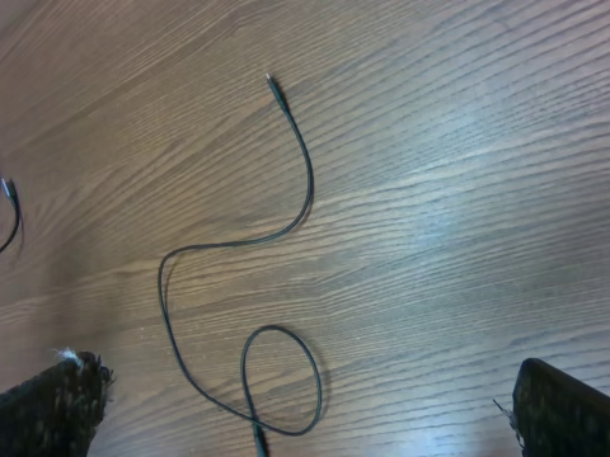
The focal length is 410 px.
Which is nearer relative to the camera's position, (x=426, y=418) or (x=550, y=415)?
(x=550, y=415)

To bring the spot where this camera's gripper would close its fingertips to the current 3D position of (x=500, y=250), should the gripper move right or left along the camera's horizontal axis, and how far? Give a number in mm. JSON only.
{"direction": "right", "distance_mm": 165}

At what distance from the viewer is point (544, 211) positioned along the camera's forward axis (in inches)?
13.03

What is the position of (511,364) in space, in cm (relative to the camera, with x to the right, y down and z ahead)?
(18.0, 11.9, 35.2)

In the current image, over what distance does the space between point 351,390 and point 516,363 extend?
159mm

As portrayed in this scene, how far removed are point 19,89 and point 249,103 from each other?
0.384 metres

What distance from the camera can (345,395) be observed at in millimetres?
421

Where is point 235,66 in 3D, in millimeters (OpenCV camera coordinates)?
(-74, -173, 441)

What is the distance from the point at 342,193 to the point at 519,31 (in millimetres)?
202

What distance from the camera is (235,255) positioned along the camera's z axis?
1.513 feet

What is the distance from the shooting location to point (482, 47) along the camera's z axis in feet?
1.115

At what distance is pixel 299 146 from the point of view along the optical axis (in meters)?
0.418

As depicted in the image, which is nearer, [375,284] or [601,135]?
[601,135]

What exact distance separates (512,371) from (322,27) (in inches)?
14.25

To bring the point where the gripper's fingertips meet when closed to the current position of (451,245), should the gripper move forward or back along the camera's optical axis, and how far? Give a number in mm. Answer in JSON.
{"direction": "forward", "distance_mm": 269}

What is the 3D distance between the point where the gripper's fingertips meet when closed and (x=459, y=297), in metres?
0.304

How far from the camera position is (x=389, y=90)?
0.375 m

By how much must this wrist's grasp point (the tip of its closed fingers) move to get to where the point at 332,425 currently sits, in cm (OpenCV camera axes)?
(2.6, 17.2, 33.6)

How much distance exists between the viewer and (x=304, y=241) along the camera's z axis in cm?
42.5

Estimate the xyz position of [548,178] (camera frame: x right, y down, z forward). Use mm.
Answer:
(198, -41, 328)

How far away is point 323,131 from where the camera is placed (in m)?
0.406

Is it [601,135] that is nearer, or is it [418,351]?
[601,135]

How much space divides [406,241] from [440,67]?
15.7 cm

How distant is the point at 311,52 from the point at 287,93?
0.046 m

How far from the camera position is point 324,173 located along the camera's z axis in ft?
1.341

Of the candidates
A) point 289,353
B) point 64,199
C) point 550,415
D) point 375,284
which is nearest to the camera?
point 550,415

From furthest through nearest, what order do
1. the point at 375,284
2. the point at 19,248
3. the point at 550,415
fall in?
1. the point at 19,248
2. the point at 375,284
3. the point at 550,415
